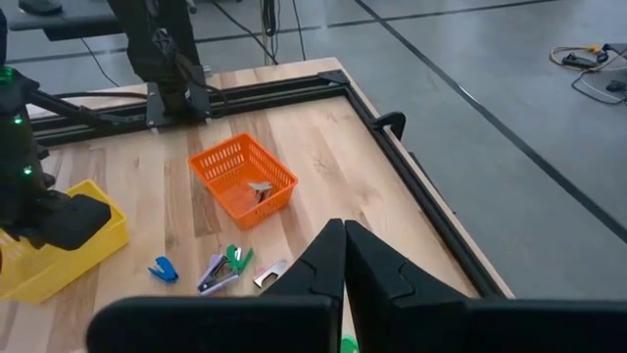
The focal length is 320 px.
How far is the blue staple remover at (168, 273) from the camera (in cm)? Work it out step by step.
Actual size ≈ 3.5 cm
Opposite edges: (157, 264), (177, 280)
Size in pixels = √((177 - 157)² + (280 - 264)²) = 26 px
Depth = focal length × actual size / size in pixels = 320 × 3.5 / 26 = 43.1 cm
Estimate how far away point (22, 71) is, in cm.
238.5
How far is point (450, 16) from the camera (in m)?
3.343
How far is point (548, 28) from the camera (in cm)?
316.2
